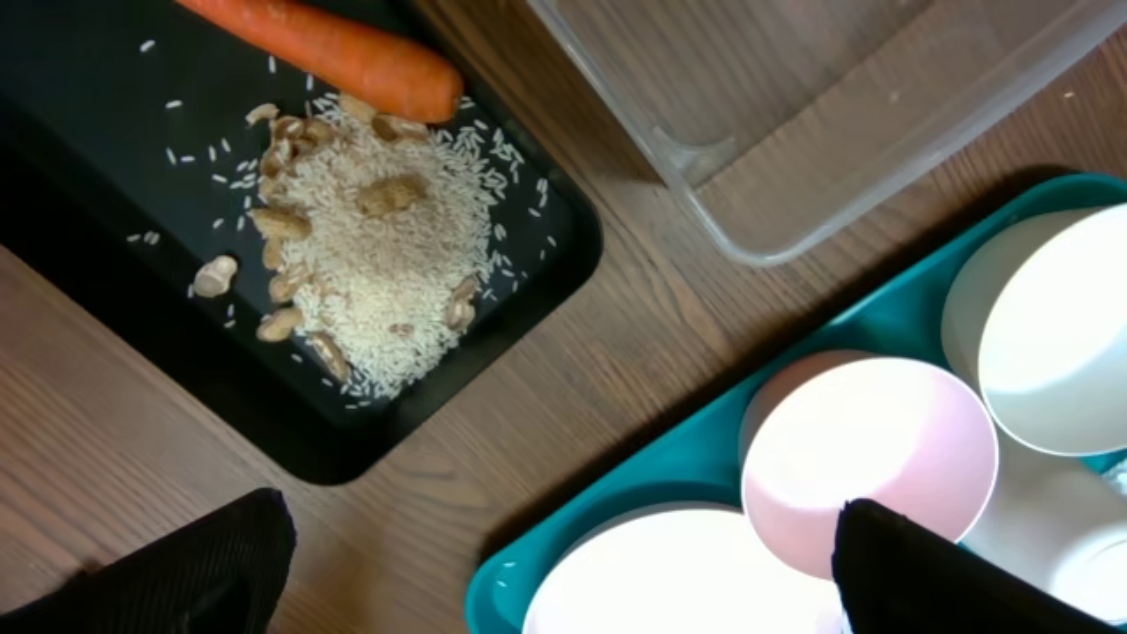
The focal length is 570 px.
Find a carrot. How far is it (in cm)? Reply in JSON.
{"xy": [361, 58], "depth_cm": 22.2}
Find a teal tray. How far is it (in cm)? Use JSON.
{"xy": [687, 467], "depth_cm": 31.5}
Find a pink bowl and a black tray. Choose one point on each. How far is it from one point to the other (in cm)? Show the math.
Pink bowl: pixel (867, 423), depth ≈ 29.6 cm
Black tray: pixel (95, 187), depth ≈ 25.9 cm
Difference across the image ≈ 39.0 cm
Depth difference = 29.6 - 25.9 = 3.7 cm
Total distance = √(difference across the image² + depth difference²) = √(39.0² + 3.7²) = 39.2 cm
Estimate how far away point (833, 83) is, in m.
0.261
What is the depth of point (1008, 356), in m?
0.291
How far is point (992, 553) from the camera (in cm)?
26.2
